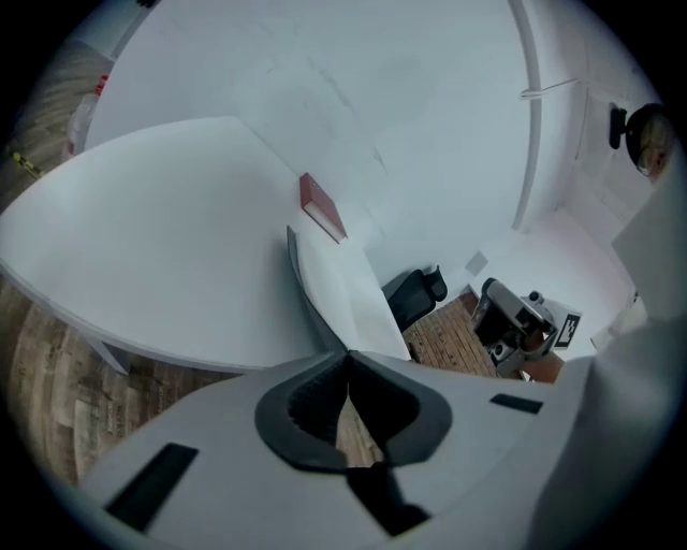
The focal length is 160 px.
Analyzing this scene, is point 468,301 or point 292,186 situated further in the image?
point 468,301

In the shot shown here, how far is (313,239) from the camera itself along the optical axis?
0.344m

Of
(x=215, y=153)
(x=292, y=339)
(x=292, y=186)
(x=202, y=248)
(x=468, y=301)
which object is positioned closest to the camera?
(x=202, y=248)

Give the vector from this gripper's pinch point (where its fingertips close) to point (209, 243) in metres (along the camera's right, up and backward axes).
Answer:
(-0.127, 0.081, -0.009)

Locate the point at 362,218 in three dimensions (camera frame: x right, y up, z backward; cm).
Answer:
(8.7, 26.0, -72.8)

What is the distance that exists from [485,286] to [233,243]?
0.308 metres

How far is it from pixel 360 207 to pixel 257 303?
2.129 feet

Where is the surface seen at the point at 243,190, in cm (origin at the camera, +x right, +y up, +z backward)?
(-14.8, 12.3, -20.1)

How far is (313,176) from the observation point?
53.6 centimetres

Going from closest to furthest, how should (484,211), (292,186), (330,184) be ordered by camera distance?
(292,186), (330,184), (484,211)

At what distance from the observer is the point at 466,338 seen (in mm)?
1292

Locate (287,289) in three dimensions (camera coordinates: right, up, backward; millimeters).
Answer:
(-66, -18, -183)

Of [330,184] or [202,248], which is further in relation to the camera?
[330,184]

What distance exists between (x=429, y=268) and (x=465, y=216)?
1.584 ft

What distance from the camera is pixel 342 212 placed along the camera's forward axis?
680 millimetres

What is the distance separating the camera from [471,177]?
2.128ft

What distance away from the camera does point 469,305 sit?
140.1cm

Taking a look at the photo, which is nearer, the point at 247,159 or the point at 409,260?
the point at 247,159

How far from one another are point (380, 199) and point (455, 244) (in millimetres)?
787

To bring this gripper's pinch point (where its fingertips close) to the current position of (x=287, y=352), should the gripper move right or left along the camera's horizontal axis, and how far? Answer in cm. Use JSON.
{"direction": "left", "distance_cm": 5.9}

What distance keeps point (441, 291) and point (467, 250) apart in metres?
0.422

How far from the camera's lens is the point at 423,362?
1.423 metres

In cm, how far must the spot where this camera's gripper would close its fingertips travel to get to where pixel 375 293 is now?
46.9

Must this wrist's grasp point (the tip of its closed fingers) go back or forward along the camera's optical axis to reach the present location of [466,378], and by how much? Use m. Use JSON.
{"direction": "back", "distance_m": 0.056}

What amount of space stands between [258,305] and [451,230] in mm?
1163

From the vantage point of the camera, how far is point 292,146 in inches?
17.24

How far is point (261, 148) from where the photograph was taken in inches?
13.85
